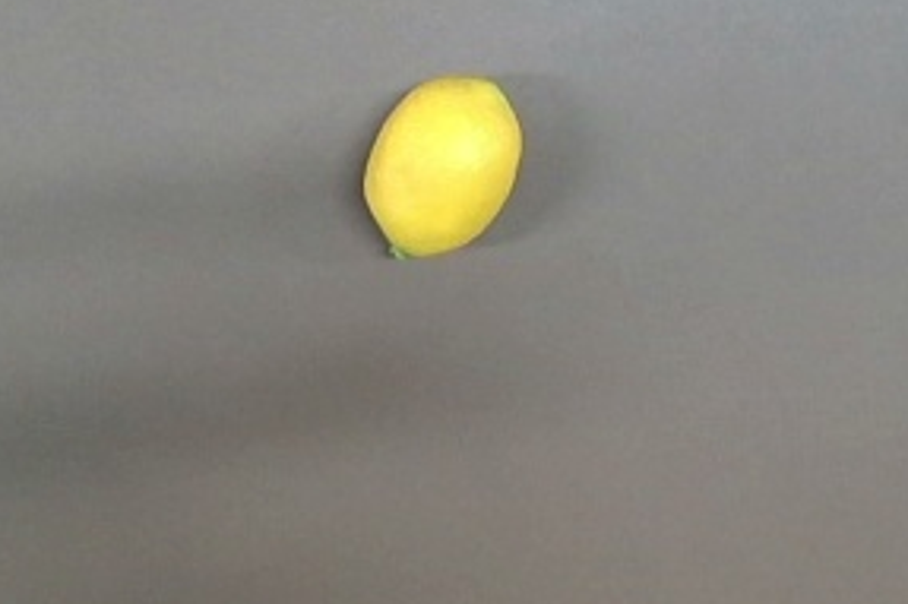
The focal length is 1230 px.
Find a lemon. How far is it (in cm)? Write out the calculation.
Location: (447, 147)
Endpoints: (442, 77), (442, 251)
Size in pixels = 251 − 77 = 174 px
Real size ≈ 7.6 cm
Distance = focal length × real size / size in pixels = 1230 × 7.6 / 174 = 53.7 cm
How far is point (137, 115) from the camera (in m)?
0.576
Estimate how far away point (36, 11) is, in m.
0.567
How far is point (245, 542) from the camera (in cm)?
61.7
